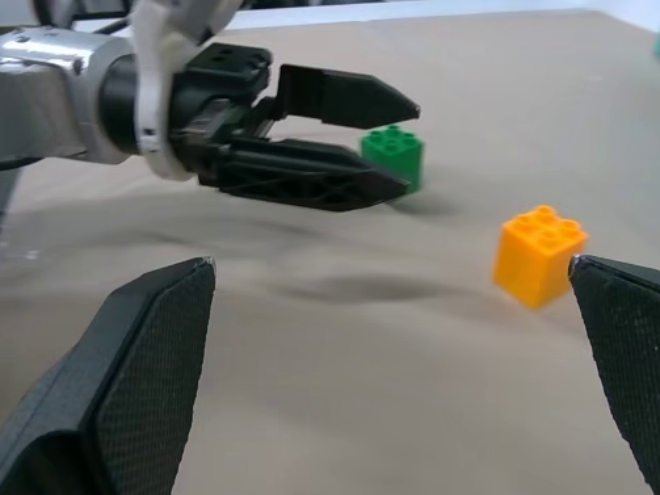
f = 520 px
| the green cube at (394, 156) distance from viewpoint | 31.6 centimeters |
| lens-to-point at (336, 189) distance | 19.4 centimeters |
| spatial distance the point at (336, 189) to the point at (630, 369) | 12.9 centimeters |
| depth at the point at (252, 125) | 24.5 centimeters |
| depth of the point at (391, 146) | 32.4 centimeters |
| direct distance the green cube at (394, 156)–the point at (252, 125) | 10.4 centimeters |
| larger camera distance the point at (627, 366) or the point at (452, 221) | the point at (452, 221) |
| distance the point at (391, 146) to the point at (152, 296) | 26.5 centimeters |
